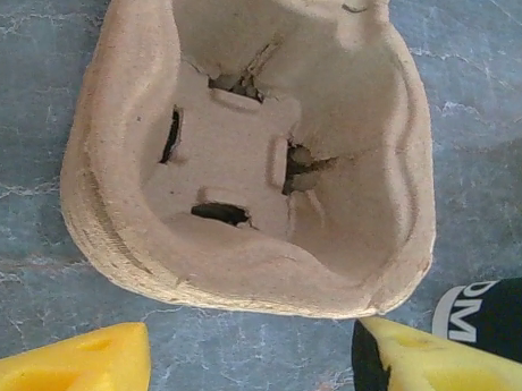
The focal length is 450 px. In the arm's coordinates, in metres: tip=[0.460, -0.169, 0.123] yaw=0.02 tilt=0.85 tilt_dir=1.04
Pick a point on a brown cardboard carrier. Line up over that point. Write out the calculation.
Brown cardboard carrier: pixel (246, 171)
Where the gripper would land: (120, 318)
Error right in the picture ≈ 0.027 m
Error up in the picture ≈ 0.052 m
Picture right, in the arm's axes = (cos(yaw), sin(yaw)) = (cos(0.02), sin(0.02)) = (1.000, 0.020)
Picture up, in the arm's axes = (-sin(yaw), cos(yaw)) = (-0.020, 1.000)
Move = error right × picture right + error up × picture up = 0.027 × (1.000, 0.020) + 0.052 × (-0.020, 1.000) = (0.026, 0.053) m
Goal = tip + move = (0.460, -0.169) + (0.026, 0.053) = (0.486, -0.116) m
Distance to move = √(0.026² + 0.053²) = 0.059 m
Already lined up (within 0.02 m)? 0.059 ≥ 0.02, so no
